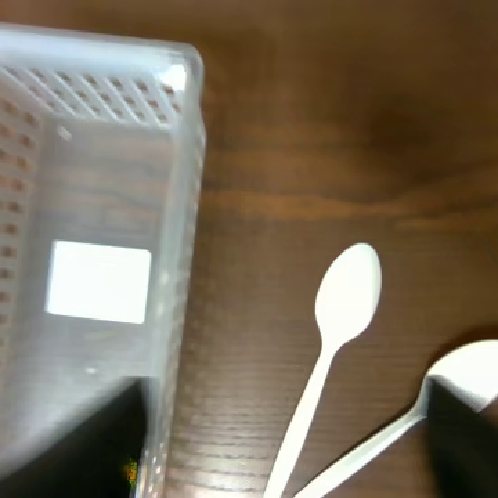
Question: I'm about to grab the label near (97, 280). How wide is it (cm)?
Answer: approximately 6.1 cm

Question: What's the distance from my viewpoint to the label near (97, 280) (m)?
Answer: approximately 0.279 m

